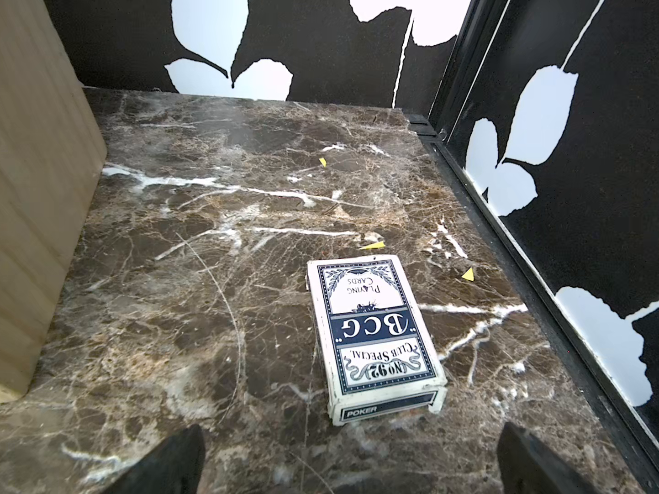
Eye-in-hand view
the surface at (87,12) camera range: 32.6cm
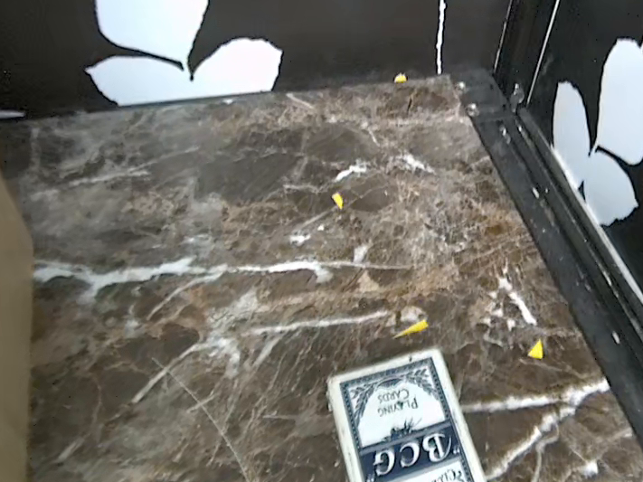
the surface at (105,257) camera range: 42.3cm
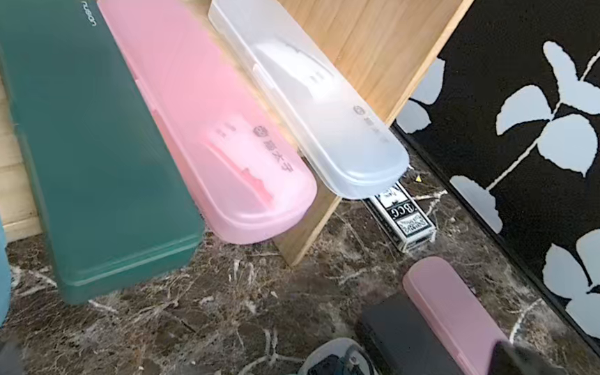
the surface at (454,3) camera range: 32.8cm
